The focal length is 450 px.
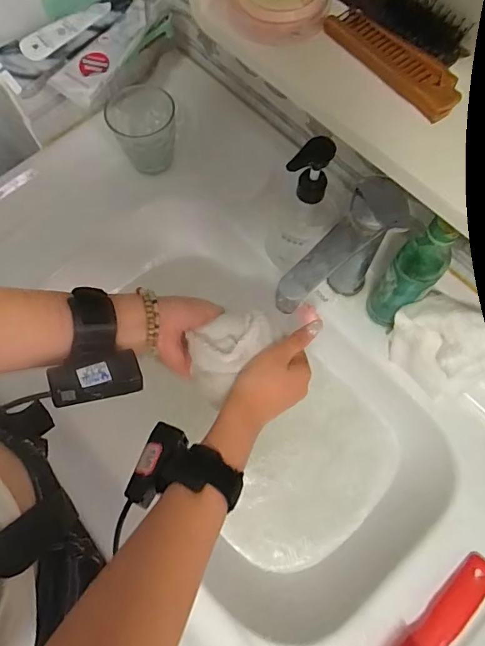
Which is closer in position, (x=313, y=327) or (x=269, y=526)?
(x=313, y=327)

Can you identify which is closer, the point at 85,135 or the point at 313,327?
the point at 313,327

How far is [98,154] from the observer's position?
61.9cm

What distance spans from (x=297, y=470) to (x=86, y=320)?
0.34 meters

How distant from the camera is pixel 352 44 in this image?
32.7 cm

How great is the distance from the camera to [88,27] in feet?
1.61

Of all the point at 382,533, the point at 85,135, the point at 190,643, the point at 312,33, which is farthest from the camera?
the point at 85,135

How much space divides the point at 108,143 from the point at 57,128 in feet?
0.23

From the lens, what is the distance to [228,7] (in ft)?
1.11

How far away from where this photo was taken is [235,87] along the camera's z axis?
600 millimetres

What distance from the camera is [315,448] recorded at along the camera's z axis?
1.895 ft

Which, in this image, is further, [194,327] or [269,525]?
[269,525]

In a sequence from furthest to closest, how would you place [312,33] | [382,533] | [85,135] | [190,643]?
[85,135] > [382,533] > [190,643] > [312,33]

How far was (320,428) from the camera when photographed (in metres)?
0.58

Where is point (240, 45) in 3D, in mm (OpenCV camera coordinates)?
(-1, -209, 340)

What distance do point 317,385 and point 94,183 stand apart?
1.358ft

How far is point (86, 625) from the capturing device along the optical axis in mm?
277

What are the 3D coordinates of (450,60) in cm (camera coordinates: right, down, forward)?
(14.7, -18.6, 31.9)

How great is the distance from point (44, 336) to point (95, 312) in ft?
0.14

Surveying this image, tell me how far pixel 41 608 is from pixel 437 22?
499 millimetres

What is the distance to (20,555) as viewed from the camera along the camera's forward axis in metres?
0.31

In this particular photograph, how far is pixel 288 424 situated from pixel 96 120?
19.48 inches

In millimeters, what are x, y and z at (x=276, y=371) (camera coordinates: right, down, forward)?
(31, 45, 416)
